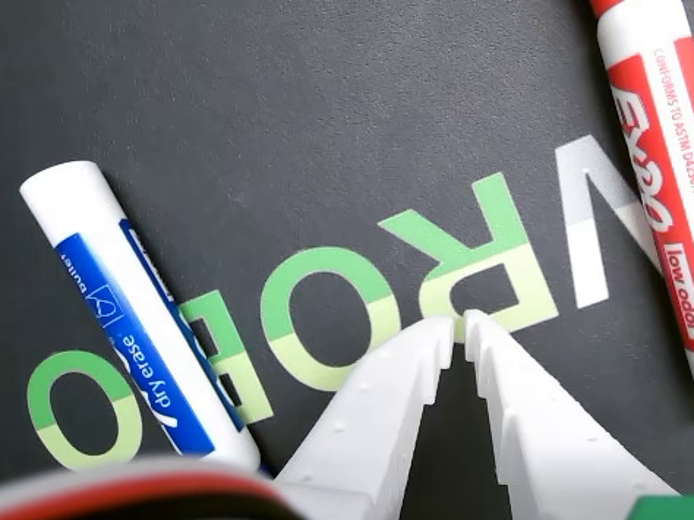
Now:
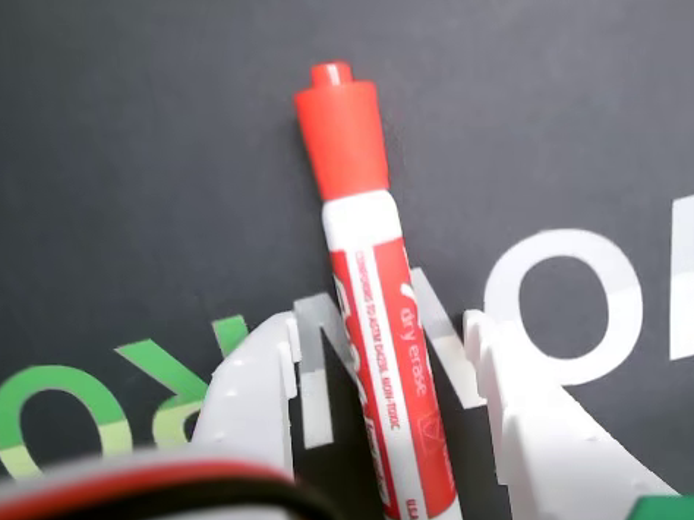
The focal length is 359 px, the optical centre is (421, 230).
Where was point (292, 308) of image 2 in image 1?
[554, 157]
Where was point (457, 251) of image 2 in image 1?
out of view
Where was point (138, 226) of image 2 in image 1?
[391, 95]
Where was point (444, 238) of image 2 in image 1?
out of view
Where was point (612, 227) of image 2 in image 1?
out of view
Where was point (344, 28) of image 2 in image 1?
out of view
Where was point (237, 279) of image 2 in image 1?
[494, 134]
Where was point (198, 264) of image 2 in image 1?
[453, 125]
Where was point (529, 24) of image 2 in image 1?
out of view
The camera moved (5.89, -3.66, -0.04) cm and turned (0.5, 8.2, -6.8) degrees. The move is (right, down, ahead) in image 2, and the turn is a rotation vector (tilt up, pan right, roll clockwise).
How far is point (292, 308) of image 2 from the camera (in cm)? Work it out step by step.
In image 1: (554, 157)
Lens distortion: small
Corrected for the turn = (554, 157) rotated by (-0.5, -8.2, 6.8) degrees = (505, 176)
Disparity in x = 505 - 292 = 213 px
Pixels from centre = 505 - 421 = 84 px
Depth = (focal length · move right - pixels from centre · move ahead) / disparity = (359 · 5.89 - 84 · (-0.04)) / 213 = (2114.51 - (-3.36)) / 213 = 2117.87 / 213 = 9.9 cm
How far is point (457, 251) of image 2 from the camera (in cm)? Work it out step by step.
In image 1: out of view, so can't triangulate
Depth by eye ≈ 9.8 cm
